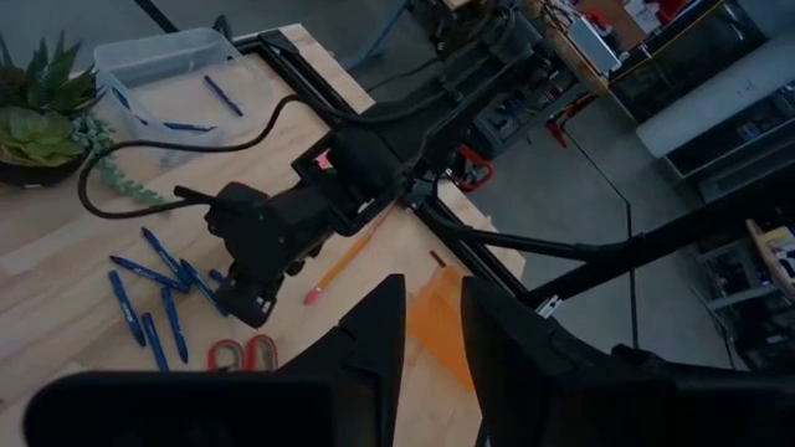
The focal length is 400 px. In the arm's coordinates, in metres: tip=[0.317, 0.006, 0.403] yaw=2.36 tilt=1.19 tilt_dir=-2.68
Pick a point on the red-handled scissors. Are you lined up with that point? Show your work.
Red-handled scissors: at (257, 358)
Spot straight below the gripper: below the image
Error right in the image ≈ 0.086 m
Error up in the image ≈ 0.142 m
Image right, in the arm's axes = (cos(yaw), sin(yaw)) = (cos(2.36), sin(2.36)) = (-0.710, 0.704)
Image up, in the arm's axes = (-sin(yaw), cos(yaw)) = (-0.704, -0.710)
Move = error right × image right + error up × image up = 0.086 × (-0.710, 0.704) + 0.142 × (-0.704, -0.710) = (-0.161, -0.040) m
Goal = tip + move = (0.317, 0.006) + (-0.161, -0.040) = (0.156, -0.034) m
Length of the move = √((-0.161)² + (-0.040)²) = 0.166 m
Lined up (within 0.02 m)? 0.166 ≥ 0.02, so no
